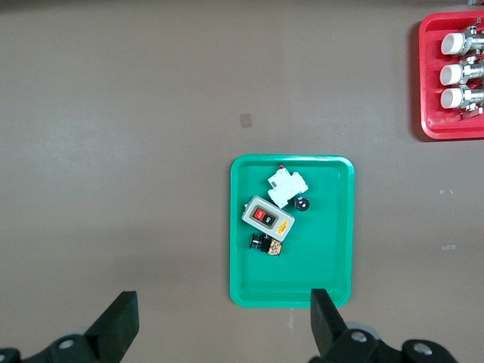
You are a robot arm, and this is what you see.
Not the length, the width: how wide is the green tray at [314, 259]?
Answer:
263 millimeters
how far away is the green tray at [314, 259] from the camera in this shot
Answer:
654 millimeters
